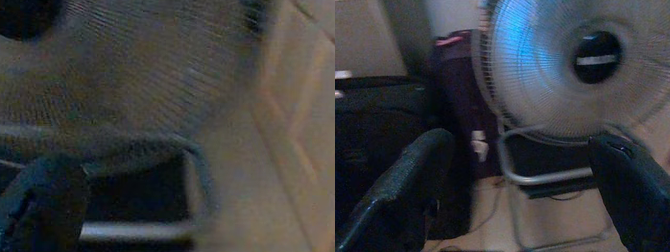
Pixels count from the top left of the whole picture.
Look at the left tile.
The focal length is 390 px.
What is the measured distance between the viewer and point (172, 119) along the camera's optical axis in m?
0.465

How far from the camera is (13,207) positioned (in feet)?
0.236

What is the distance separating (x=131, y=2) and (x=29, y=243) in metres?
0.324

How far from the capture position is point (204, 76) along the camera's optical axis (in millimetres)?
429

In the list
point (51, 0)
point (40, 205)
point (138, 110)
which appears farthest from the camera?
point (138, 110)

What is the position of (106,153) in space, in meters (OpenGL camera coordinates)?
(-0.078, -0.036, -0.500)

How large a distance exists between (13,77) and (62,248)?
362 millimetres

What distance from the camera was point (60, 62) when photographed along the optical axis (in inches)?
15.38

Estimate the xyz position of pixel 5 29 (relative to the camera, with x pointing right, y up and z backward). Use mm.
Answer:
(-147, 87, -364)

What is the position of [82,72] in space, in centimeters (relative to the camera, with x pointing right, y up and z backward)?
(-8.5, 5.3, -40.1)

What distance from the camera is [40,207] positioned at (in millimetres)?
74

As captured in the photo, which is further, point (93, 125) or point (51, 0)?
point (93, 125)

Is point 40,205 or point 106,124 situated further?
point 106,124

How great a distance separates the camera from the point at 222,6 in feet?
1.285

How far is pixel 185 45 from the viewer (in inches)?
15.84

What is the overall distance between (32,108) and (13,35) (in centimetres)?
9.7

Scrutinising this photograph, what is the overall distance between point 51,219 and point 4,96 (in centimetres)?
39.0

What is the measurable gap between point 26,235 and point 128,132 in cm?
40.6

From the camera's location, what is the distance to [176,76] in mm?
422

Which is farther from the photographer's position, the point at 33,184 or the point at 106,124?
the point at 106,124

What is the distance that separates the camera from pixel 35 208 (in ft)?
0.239

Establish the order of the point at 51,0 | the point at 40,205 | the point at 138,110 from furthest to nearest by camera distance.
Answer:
the point at 138,110 > the point at 51,0 > the point at 40,205

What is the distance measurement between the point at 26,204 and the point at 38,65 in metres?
0.343
